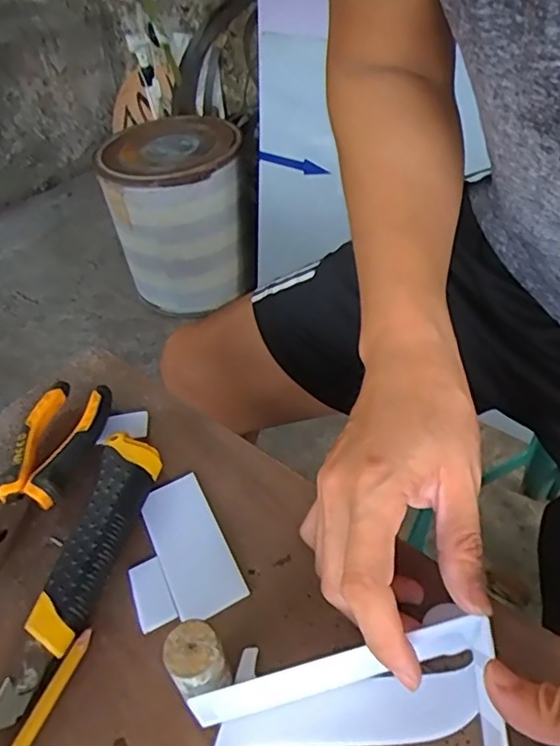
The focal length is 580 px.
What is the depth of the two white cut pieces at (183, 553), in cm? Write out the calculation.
Endpoints: (150, 492), (209, 619)
True size ≈ 8.4 cm
Size in pixels = √((209 − 150)² + (619 − 492)²) = 140 px
Distance from the camera = focal length × true size / size in pixels = 580 × 8.4 / 140 = 34.8 cm
